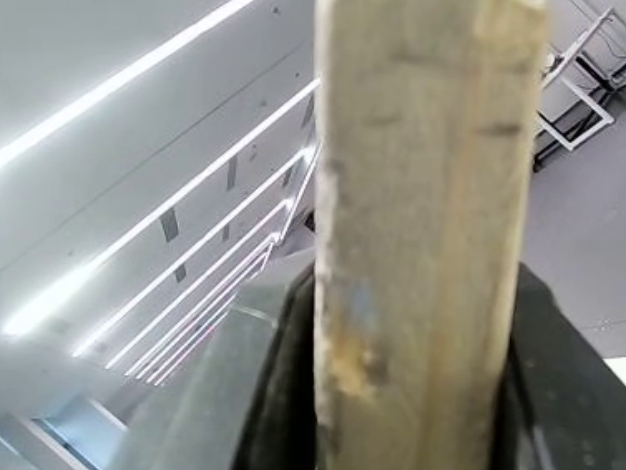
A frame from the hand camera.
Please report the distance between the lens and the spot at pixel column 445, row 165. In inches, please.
2.3 inches
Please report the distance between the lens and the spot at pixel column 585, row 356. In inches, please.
2.3 inches
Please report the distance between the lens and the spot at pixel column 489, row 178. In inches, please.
2.3 inches
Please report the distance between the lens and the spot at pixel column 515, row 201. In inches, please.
2.3 inches
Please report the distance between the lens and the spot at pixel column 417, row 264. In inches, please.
2.3 inches
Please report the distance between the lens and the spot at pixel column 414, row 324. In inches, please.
2.4 inches
